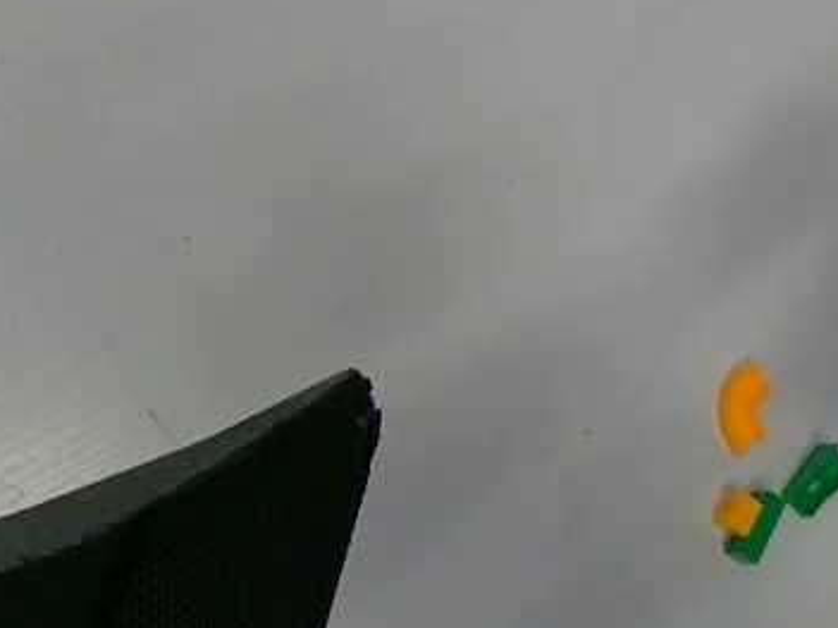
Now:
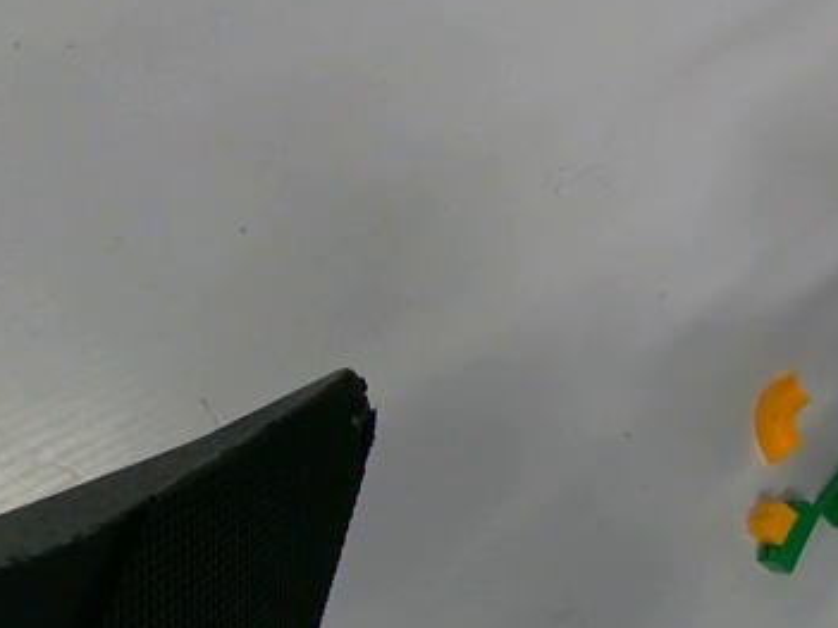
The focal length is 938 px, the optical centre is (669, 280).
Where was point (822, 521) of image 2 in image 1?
[788, 511]
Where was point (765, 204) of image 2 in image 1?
[723, 194]
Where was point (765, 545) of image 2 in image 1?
[731, 537]
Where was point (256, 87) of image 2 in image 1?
[196, 95]
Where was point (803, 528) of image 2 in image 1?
[768, 519]
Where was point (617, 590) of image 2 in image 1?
[580, 588]
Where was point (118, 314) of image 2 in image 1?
[60, 329]
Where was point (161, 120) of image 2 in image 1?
[99, 132]
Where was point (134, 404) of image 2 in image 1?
[80, 419]
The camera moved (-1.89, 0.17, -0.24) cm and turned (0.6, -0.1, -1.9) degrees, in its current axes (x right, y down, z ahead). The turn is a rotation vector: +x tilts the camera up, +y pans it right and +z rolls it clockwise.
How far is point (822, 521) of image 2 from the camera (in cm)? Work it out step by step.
Match in image 1: (788, 511)
Lens distortion: small
Corrected for the turn = (788, 511) rotated by (-0.6, 0.1, 1.9) degrees = (782, 525)
Disparity in x = 782 - 822 = -40 px
Pixels from centre = 782 - 669 = 113 px
Depth = (focal length × move right - pixels from centre × move ahead) / disparity = (938 × (-1.89) - 113 × (-0.24)) / (-40) = (-1772.82 - (-27.12)) / (-40) = -1745.7 / (-40) = 43.6 cm
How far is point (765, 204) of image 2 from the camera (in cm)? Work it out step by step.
Match in image 1: (723, 194)
Lens distortion: small
Corrected for the turn = (723, 194) rotated by (-0.6, 0.1, 1.9) degrees = (727, 206)
Disparity in x = 727 - 765 = -38 px
Pixels from centre = 727 - 669 = 58 px
Depth = (focal length × move right - pixels from centre × move ahead) / disparity = (938 × (-1.89) - 58 × (-0.24)) / (-38) = (-1772.82 - (-13.92)) / (-38) = -1758.9 / (-38) = 46.3 cm
